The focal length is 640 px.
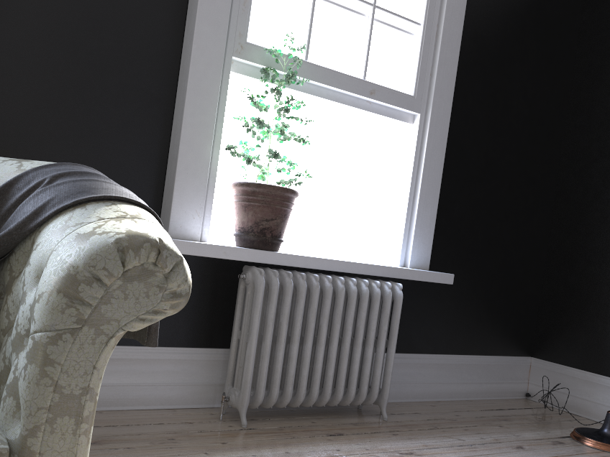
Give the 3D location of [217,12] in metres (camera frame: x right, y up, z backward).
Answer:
(-0.45, 1.10, -3.29)

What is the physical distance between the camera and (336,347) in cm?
352

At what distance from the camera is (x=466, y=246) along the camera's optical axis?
4.61 meters

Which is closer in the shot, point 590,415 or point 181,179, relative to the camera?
point 181,179

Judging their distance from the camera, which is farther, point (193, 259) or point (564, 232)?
point (564, 232)

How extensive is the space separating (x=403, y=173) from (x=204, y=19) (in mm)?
1640

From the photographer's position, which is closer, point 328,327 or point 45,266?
point 45,266

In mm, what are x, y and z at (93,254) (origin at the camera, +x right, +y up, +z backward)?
(-505, -61, -1506)

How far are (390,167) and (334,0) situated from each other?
3.96 ft

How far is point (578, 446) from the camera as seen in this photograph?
3.78m

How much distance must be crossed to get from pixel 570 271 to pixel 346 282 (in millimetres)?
2218

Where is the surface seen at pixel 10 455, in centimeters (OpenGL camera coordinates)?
(-69, -53, -145)

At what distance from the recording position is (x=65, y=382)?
146 cm

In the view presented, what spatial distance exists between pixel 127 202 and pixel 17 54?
148 centimetres

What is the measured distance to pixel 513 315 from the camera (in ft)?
16.2

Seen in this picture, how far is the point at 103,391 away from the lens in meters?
3.16

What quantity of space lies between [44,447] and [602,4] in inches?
201

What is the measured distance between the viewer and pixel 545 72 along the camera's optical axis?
16.3 ft

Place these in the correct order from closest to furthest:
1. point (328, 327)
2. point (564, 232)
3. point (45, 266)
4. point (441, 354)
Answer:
point (45, 266) → point (328, 327) → point (441, 354) → point (564, 232)

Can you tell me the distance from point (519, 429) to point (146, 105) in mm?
2955

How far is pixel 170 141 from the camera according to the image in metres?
3.32

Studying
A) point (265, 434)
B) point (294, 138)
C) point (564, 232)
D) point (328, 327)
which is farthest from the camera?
point (564, 232)

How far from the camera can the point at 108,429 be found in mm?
2887
